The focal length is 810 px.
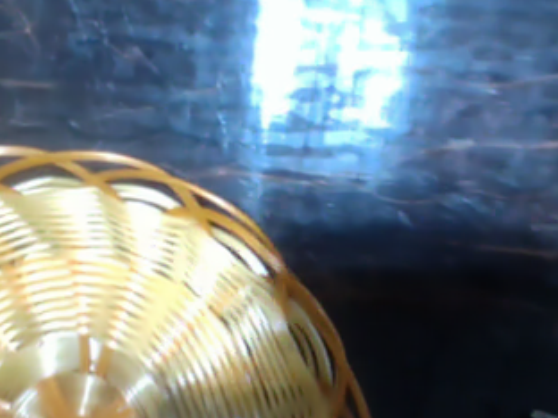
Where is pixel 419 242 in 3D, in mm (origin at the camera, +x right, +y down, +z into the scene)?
(51, 12, 294)

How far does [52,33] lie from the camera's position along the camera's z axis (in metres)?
0.29

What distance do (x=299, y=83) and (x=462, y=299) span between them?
0.320 feet

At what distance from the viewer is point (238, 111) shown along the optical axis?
294mm

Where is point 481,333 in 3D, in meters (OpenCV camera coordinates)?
(0.073, 0.045, 0.295)

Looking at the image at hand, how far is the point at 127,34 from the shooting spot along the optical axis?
29.3cm

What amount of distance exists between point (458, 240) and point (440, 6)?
82 millimetres

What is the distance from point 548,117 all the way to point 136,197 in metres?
0.14

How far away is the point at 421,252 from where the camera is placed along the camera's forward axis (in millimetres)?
294

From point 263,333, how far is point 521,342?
0.09 metres

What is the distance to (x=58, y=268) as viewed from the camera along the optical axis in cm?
28.5

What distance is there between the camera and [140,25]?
11.54 inches

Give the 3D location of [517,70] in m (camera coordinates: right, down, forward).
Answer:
(0.083, -0.048, 0.289)

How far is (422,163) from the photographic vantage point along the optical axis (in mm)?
292

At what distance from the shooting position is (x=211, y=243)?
0.28 metres

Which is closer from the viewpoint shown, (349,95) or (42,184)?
(42,184)

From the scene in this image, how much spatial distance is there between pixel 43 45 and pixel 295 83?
93 mm

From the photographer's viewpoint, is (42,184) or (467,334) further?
(467,334)

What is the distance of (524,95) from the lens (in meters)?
0.29

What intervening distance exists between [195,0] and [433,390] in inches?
6.50

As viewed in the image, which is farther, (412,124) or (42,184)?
(412,124)
